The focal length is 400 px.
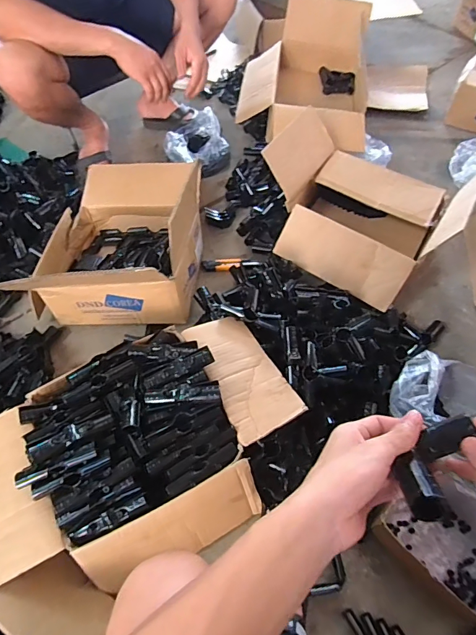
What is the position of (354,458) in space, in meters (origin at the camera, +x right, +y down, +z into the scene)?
(0.091, 0.110, 0.315)

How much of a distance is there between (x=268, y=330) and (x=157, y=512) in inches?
15.96

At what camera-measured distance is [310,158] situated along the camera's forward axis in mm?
1073

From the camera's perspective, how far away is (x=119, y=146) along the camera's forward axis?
1.389 meters

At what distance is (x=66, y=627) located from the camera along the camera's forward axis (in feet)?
1.926

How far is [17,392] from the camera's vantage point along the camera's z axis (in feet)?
2.742

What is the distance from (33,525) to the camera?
625mm

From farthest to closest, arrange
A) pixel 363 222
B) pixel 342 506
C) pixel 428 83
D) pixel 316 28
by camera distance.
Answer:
pixel 428 83, pixel 316 28, pixel 363 222, pixel 342 506

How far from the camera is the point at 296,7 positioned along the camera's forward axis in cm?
133.6

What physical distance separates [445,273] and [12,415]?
3.389ft

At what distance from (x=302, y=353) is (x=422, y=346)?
30.4 centimetres

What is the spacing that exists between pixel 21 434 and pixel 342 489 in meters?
0.589

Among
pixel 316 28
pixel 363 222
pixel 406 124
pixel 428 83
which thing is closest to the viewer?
pixel 363 222

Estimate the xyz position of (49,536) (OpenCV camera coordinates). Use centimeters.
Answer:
(-29.1, 33.8, 62.3)

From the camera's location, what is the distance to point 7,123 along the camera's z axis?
1.510 metres

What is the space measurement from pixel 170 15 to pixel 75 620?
143.7 centimetres

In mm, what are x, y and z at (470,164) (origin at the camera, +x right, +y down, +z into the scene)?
(683, -449, 1190)

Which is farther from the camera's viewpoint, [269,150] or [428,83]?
[428,83]

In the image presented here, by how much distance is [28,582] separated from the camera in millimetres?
621

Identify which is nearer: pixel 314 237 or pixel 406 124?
pixel 314 237

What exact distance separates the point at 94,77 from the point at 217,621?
4.115 feet

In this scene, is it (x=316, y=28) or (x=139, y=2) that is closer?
(x=139, y=2)

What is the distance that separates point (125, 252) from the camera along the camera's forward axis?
101.7 centimetres
